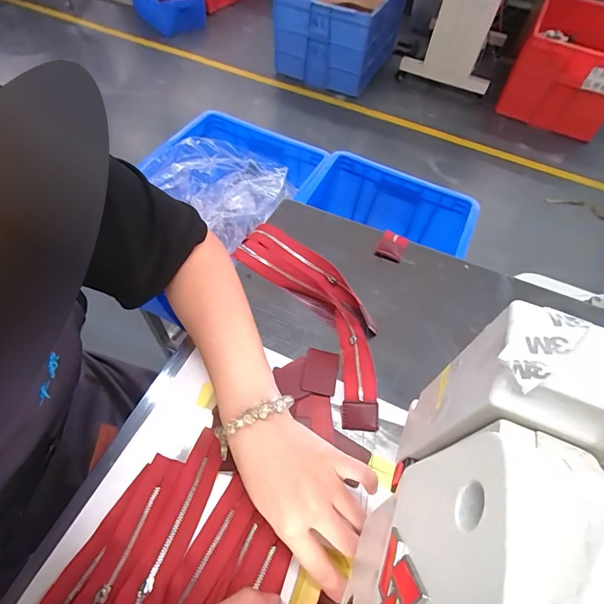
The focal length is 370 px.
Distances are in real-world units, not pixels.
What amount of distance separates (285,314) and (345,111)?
2308mm

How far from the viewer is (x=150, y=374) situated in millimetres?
534

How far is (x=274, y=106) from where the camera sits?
2.52 m

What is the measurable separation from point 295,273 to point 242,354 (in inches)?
6.11

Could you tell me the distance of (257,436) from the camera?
27.7 centimetres

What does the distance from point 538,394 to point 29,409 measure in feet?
0.96

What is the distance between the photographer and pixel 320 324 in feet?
1.39

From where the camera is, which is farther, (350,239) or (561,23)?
(561,23)

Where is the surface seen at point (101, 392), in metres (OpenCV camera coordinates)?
(-0.255, 0.116, 0.465)

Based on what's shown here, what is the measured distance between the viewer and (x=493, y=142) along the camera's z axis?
239.2 cm

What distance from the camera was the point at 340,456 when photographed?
0.936ft

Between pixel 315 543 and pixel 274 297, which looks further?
pixel 274 297

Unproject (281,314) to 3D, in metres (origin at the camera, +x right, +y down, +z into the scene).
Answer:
(-0.023, 0.015, 0.424)

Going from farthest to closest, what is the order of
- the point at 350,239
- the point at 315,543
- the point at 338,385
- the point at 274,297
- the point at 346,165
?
the point at 346,165
the point at 350,239
the point at 274,297
the point at 338,385
the point at 315,543

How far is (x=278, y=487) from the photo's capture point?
264 millimetres

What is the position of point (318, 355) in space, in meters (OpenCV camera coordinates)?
(0.018, 0.057, 0.395)

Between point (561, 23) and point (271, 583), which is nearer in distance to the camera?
point (271, 583)

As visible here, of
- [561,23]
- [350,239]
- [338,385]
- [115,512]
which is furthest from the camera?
[561,23]

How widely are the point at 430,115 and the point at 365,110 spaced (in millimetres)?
542

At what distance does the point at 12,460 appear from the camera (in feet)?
0.86

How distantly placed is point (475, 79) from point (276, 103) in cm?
131.1

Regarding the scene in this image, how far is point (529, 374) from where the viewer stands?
0.12 metres

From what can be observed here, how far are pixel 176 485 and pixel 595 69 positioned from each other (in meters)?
2.69
